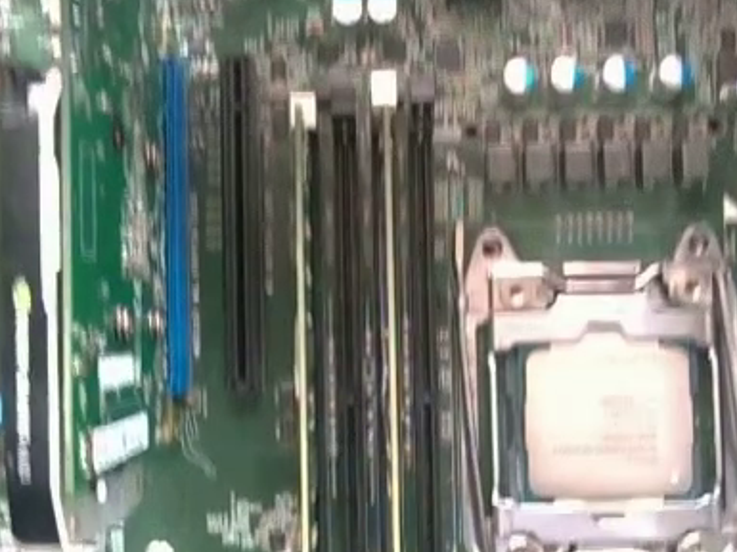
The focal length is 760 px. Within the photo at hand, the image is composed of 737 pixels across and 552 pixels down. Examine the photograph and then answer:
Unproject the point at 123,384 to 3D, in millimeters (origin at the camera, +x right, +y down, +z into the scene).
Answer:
(-53, 24, 163)

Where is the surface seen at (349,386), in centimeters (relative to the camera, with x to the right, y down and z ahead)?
(-0.5, 3.0, 20.4)

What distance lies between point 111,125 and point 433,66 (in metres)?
0.09

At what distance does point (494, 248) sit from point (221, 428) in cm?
9.0

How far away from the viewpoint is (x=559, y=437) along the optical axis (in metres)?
0.20

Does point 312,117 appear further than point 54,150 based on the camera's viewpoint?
Yes

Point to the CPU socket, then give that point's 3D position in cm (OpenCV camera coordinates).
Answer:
(607,418), at (6.3, 3.8, 19.8)

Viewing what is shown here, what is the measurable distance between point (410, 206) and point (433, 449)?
0.217ft

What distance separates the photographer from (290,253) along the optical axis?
20.9 centimetres

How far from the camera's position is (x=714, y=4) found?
0.21m

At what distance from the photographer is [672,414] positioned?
19.8 centimetres

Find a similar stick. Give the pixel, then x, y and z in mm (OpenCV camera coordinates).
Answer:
(303, 342), at (-18, 18, 204)

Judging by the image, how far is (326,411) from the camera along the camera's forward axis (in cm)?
20.4

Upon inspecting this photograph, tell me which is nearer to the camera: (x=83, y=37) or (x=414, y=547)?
(x=83, y=37)

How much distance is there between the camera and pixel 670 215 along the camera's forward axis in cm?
20.9

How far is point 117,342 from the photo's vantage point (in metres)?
0.16

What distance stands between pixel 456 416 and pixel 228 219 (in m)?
0.08

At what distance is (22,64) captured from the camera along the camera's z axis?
0.704 ft

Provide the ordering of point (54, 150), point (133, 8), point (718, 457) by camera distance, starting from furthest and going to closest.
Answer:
point (718, 457) > point (133, 8) > point (54, 150)
